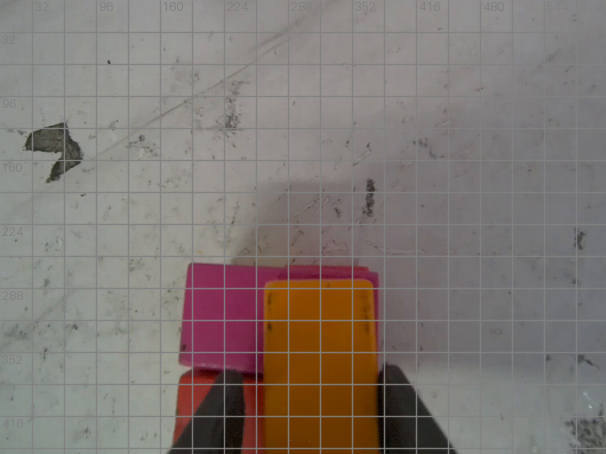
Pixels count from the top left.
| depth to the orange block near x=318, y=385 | 9 cm |
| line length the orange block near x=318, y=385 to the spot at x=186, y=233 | 10 cm |
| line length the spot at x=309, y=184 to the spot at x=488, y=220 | 8 cm |
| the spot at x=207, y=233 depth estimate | 16 cm |
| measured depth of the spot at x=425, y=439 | 7 cm |
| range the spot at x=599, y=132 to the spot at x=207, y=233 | 17 cm |
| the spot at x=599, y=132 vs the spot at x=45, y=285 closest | the spot at x=599, y=132 |
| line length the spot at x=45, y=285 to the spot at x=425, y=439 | 17 cm |
